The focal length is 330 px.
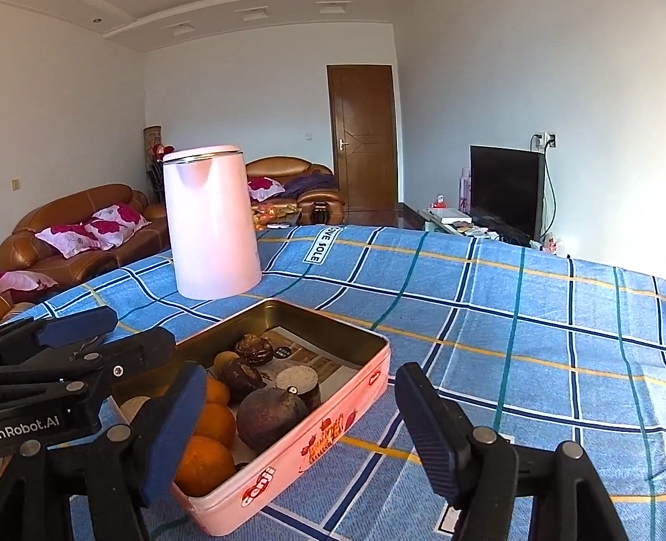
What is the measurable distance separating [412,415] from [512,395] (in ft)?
0.702

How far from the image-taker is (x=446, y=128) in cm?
270.7

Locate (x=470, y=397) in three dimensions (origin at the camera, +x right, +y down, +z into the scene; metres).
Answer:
(0.120, 0.107, 0.252)

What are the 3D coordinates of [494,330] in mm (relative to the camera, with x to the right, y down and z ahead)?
(186, 66, 343)

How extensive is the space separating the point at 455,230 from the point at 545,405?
72.73 inches

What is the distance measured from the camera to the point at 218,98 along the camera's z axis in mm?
3752

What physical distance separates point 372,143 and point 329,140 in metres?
0.581

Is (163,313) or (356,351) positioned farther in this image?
(163,313)

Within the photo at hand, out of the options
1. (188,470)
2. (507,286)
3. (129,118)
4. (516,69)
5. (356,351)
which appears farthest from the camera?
(129,118)

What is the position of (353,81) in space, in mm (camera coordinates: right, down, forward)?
(329, -2505, 3883)

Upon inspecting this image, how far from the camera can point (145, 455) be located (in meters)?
0.061

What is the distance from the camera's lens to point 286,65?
3692 millimetres

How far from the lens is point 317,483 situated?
184 mm

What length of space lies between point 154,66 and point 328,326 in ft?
16.166

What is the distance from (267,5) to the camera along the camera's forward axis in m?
2.875

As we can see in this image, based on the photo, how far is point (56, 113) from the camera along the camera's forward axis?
208.0 cm

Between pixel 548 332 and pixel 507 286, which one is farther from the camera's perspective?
pixel 507 286

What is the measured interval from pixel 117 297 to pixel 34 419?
1.373ft

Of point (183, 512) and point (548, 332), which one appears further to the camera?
point (548, 332)

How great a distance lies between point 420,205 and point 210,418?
12.429 ft

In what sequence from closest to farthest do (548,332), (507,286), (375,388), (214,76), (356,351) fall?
(375,388) < (356,351) < (548,332) < (507,286) < (214,76)

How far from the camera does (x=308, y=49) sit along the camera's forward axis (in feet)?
11.921

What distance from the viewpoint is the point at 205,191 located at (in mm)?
403
